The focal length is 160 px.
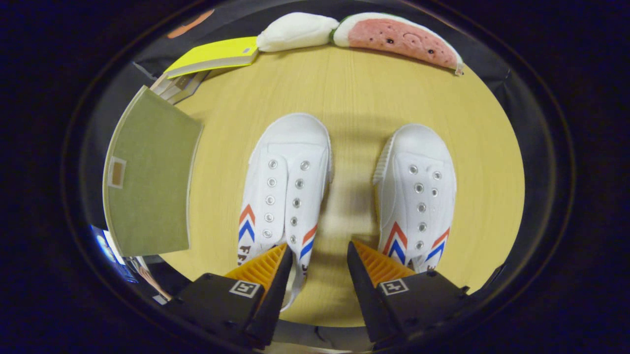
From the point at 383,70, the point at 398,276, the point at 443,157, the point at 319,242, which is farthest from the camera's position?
the point at 383,70

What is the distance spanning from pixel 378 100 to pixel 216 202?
0.283m

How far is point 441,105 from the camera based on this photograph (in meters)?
0.176

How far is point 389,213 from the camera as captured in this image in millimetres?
120

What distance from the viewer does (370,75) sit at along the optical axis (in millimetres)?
201

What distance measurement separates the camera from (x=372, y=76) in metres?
0.200

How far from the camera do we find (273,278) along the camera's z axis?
0.268ft

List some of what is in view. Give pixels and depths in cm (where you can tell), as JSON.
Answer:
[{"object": "yellow book", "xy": [214, 56]}, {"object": "watermelon-slice plush", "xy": [398, 39]}, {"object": "white plush", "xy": [295, 30]}, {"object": "olive-green storage box", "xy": [147, 179]}, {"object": "wooden table", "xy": [354, 88], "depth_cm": 19.8}]

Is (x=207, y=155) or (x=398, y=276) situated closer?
(x=398, y=276)

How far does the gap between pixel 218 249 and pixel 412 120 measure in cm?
33.9

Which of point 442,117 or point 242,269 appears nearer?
point 242,269

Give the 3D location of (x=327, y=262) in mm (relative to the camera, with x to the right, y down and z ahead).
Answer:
(8, 101, 149)

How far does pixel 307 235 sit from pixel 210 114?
0.989 feet

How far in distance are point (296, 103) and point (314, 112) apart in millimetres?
35

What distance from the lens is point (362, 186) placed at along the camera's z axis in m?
0.166

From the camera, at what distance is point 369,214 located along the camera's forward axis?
0.158 meters

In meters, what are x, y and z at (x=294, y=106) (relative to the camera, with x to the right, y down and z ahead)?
(-0.036, -0.122, 0.202)

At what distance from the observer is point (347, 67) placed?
0.209 m
